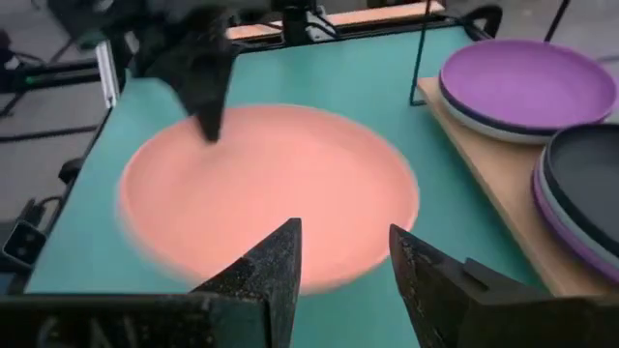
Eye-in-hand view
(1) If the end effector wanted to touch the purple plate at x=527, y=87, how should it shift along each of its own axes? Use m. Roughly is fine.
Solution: right by 0.26 m, up by 0.02 m and forward by 0.31 m
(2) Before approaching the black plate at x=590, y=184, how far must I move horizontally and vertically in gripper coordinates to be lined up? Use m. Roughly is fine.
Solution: right by 0.24 m and down by 0.05 m
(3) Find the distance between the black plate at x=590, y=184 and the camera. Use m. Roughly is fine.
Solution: approximately 0.28 m
